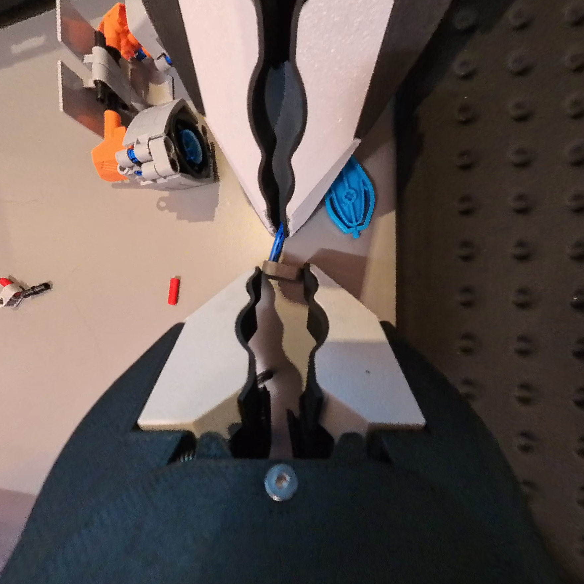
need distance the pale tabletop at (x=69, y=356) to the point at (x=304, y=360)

15.0cm

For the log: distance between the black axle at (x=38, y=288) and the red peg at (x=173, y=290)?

8.9cm

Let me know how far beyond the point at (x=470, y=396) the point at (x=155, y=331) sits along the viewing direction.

3.5cm

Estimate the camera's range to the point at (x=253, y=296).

11.9cm

